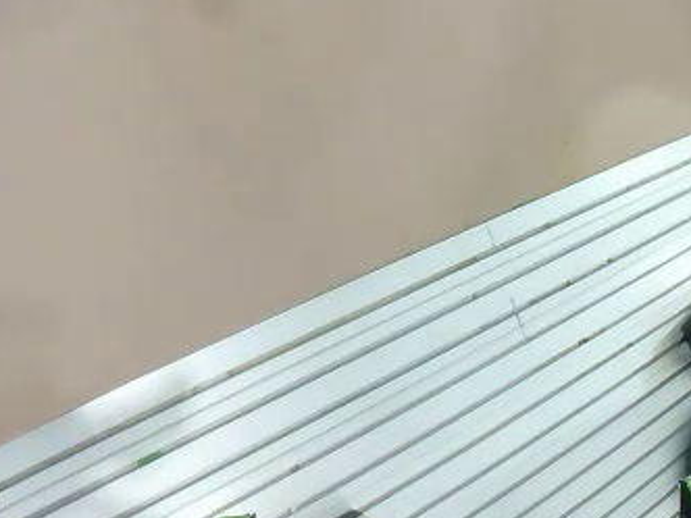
The distance between the lens and pixel <207, 327> is 429 millimeters.
The distance between the lens and pixel <642, 231> is 745 millimeters.
The distance between the lens and pixel <292, 275> is 451 millimeters.
The distance between the lens and pixel <30, 288> is 390 millimeters.
The distance between the lens and pixel <128, 504> is 537 millimeters.
The distance between the lens and pixel <406, 121> is 485 millimeters.
Measured from the camera, pixel <583, 475> is 705 millimeters away.
